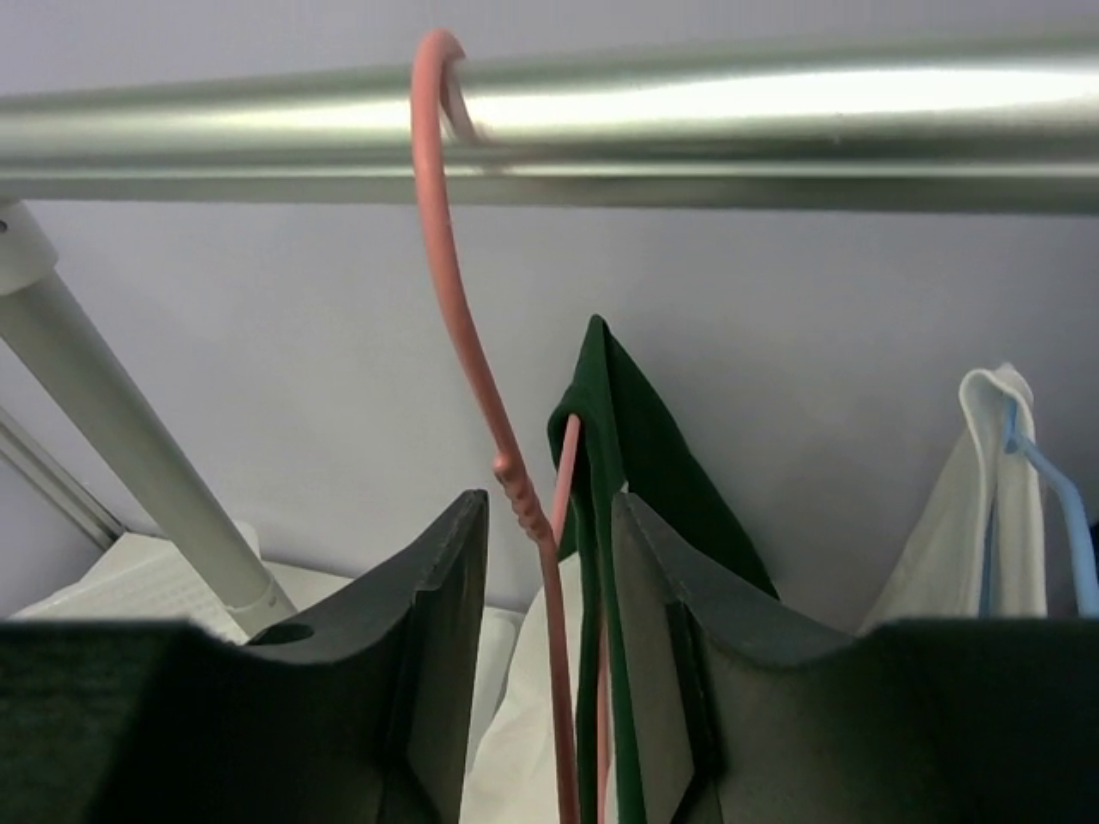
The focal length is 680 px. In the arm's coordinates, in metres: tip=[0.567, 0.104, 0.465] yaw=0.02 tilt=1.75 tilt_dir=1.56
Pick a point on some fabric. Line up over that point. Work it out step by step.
Fabric: at (936, 579)
Going straight down, the gripper lands at: (548, 506)
Gap right in the picture ≈ 0.141 m
Gap up in the picture ≈ 0.078 m (measured parallel to the ground, though from here the point appears below the landing spot)
Picture right, in the arm's axes = (cos(yaw), sin(yaw)) = (cos(0.02), sin(0.02)) = (1.000, 0.020)
Picture up, in the arm's axes = (-sin(yaw), cos(yaw)) = (-0.020, 1.000)
Move = gap right × picture right + gap up × picture up = 0.141 × (1.000, 0.020) + 0.078 × (-0.020, 1.000) = (0.139, 0.081) m
Target = tip + move = (0.567, 0.104) + (0.139, 0.081) = (0.706, 0.185) m
Distance to move = √(0.139² + 0.081²) = 0.161 m
Lined up already (within 0.02 m)? 0.161 ≥ 0.02, so no
